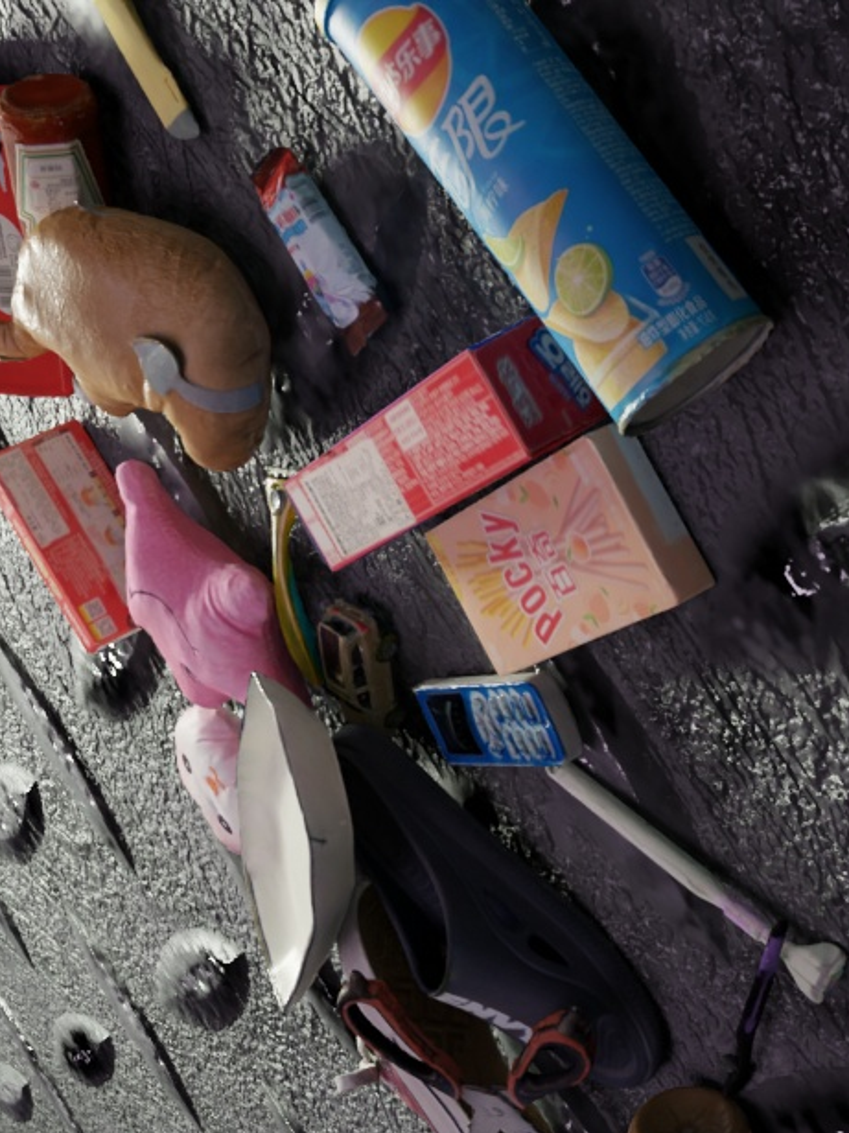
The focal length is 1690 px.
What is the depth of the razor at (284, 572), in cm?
97.8
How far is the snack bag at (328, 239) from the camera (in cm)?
83.3
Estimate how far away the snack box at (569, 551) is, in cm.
79.1
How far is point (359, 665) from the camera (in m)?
0.971
